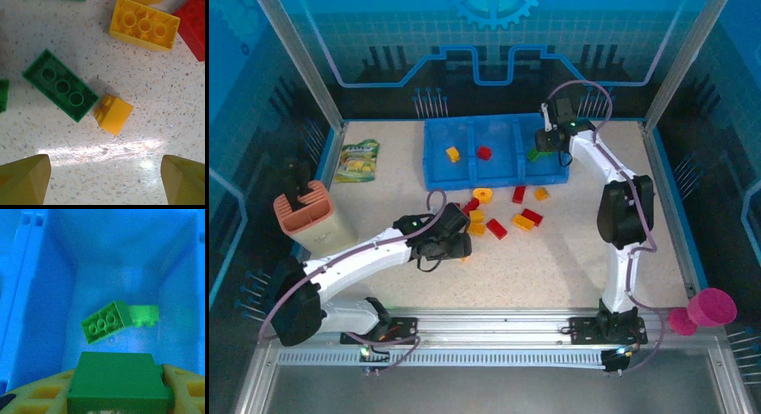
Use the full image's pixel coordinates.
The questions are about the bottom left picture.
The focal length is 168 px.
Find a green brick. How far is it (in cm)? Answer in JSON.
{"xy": [115, 373], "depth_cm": 7.2}
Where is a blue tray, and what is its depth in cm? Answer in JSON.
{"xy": [181, 273], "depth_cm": 17.1}
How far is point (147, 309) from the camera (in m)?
0.21
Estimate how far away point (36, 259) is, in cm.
13.3
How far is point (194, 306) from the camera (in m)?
0.14
